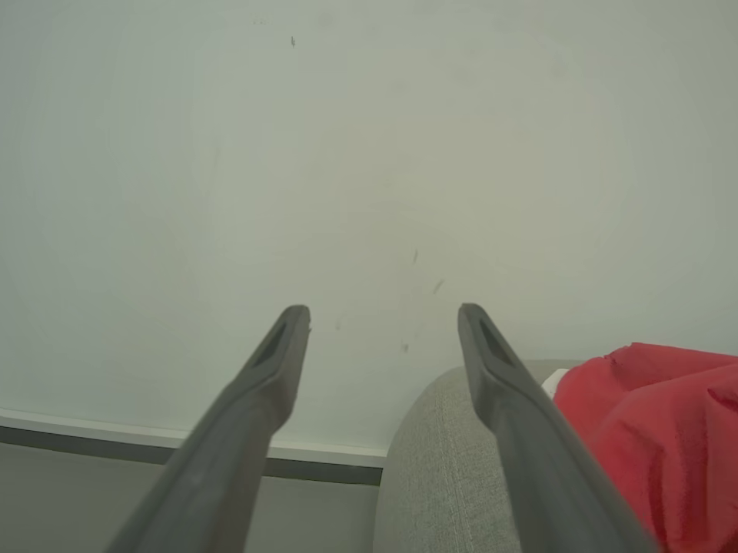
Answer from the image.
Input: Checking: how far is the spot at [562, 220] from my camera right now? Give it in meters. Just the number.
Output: 0.412
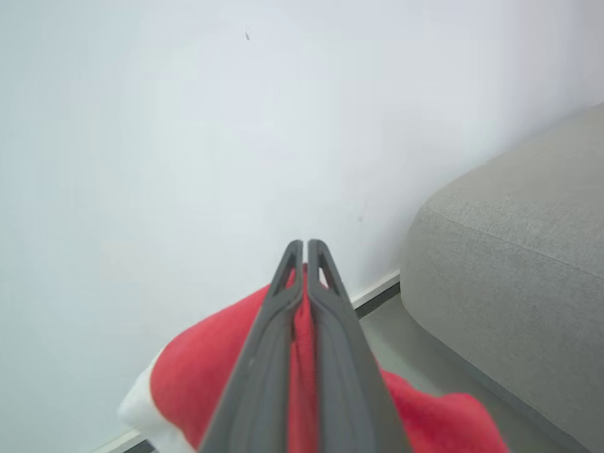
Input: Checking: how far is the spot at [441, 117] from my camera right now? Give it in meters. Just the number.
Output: 0.646
